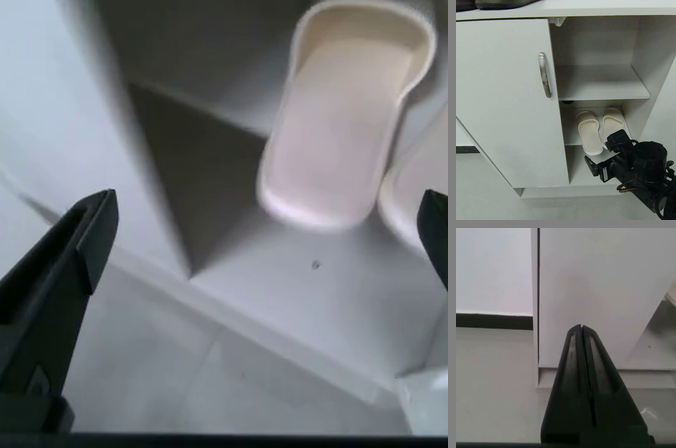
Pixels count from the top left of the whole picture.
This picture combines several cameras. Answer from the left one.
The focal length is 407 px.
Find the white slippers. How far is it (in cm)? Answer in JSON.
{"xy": [353, 106], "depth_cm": 28.2}
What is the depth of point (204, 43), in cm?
32.1
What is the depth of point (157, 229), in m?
0.34
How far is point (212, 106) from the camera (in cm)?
29.8
